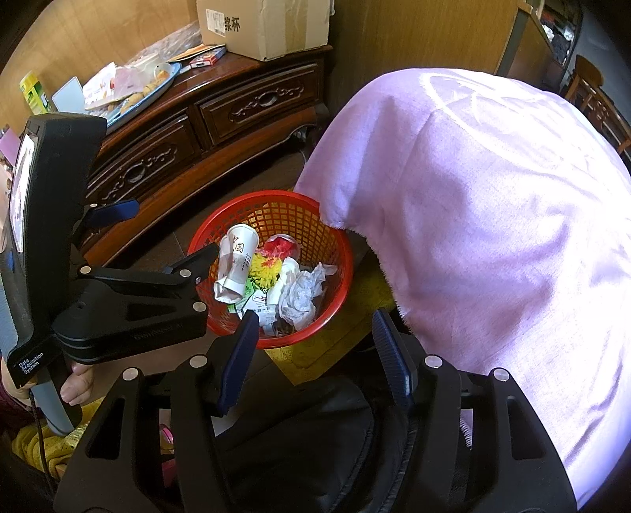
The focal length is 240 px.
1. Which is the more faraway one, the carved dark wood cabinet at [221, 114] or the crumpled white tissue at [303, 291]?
the carved dark wood cabinet
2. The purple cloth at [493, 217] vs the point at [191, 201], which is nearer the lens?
the purple cloth at [493, 217]
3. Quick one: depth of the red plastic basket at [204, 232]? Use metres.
0.304 m
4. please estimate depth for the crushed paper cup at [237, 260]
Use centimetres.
27.9 cm
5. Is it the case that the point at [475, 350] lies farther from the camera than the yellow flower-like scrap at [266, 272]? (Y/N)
N
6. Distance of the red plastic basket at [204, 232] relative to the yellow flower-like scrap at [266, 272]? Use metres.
0.104 m
